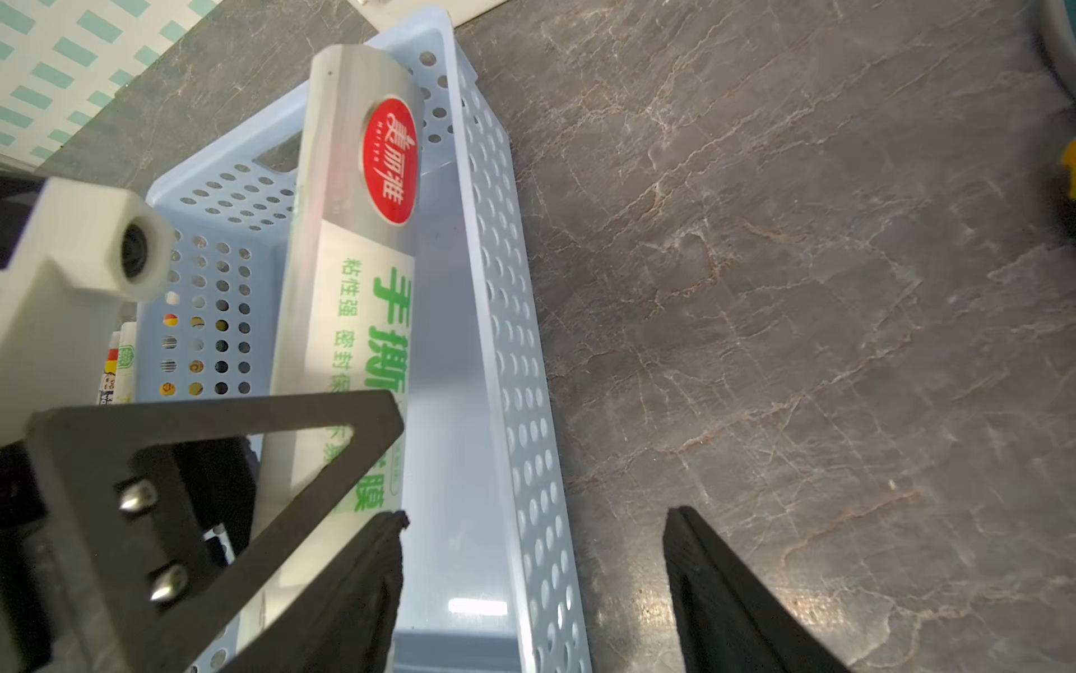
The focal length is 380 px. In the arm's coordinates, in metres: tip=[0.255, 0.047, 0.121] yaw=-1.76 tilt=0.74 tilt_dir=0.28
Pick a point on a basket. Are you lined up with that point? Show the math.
Basket: pixel (500, 327)
Spot straight below the gripper: (613, 469)
Error right in the picture ≈ -0.033 m
Error up in the picture ≈ 0.061 m
Picture right, in the arm's axes = (cos(yaw), sin(yaw)) = (cos(-1.76), sin(-1.76)) = (-0.188, -0.982)
Picture up, in the arm's axes = (-sin(yaw), cos(yaw)) = (0.982, -0.188)
Move = error right × picture right + error up × picture up = -0.033 × (-0.188, -0.982) + 0.061 × (0.982, -0.188) = (0.066, 0.021) m
New position = tip + move = (0.255, 0.047) + (0.066, 0.021) = (0.321, 0.068) m
Length of the move = √(0.066² + 0.021²) = 0.069 m
Lined up (within 0.02 m)? 0.069 ≥ 0.02, so no
